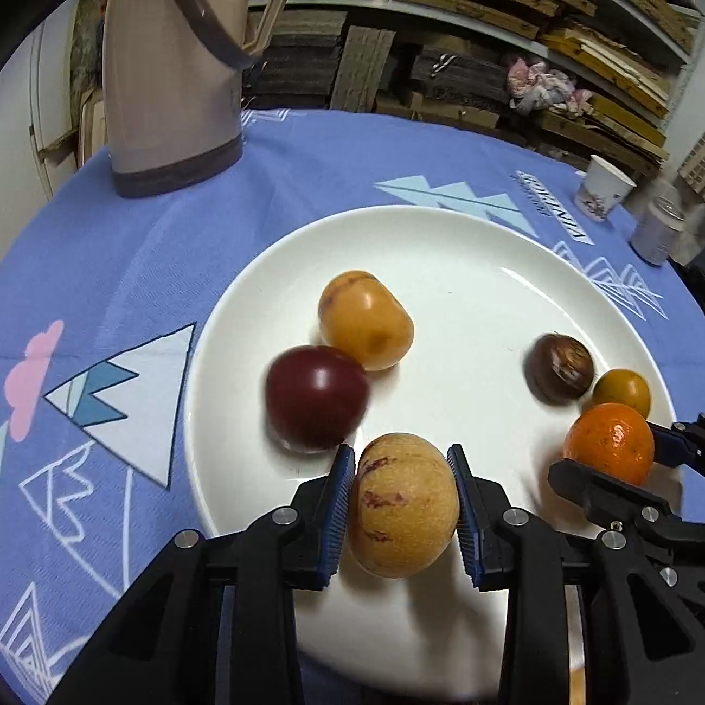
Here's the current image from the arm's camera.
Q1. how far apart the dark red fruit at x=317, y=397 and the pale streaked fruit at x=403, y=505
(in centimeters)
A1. Around 4.7 cm

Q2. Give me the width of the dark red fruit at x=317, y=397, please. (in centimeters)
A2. Around 3.8 cm

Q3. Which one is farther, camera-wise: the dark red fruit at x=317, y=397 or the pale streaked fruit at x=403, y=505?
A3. The dark red fruit

